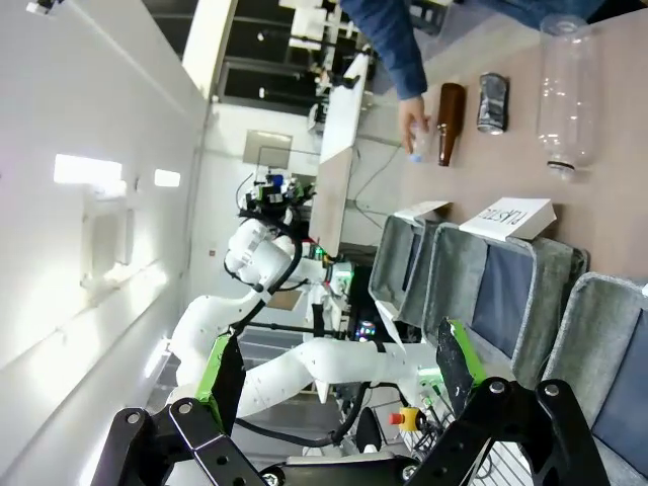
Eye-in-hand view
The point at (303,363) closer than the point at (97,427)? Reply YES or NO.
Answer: YES
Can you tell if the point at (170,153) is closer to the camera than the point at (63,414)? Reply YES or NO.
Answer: NO
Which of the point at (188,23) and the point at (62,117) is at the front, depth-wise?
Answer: the point at (62,117)
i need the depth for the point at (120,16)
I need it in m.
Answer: approximately 2.21 m
